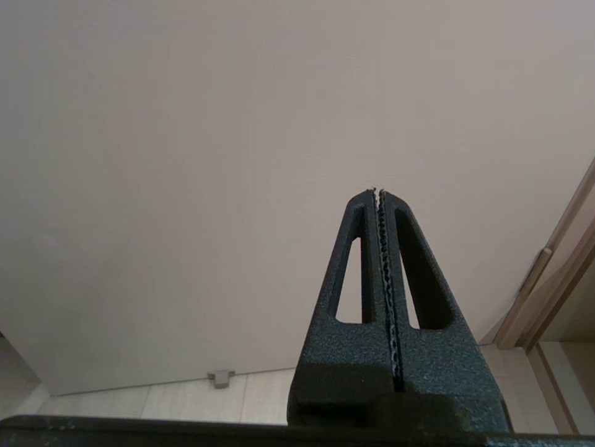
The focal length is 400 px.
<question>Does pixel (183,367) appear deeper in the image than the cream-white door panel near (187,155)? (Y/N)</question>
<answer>Y</answer>
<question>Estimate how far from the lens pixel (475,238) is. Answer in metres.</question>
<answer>0.599 m</answer>
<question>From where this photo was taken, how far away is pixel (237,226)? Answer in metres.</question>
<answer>0.566 m</answer>
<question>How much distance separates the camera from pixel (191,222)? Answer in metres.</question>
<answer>0.559 m</answer>
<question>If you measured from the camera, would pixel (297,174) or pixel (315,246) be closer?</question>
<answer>pixel (297,174)</answer>
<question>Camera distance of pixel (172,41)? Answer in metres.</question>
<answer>0.409 m</answer>
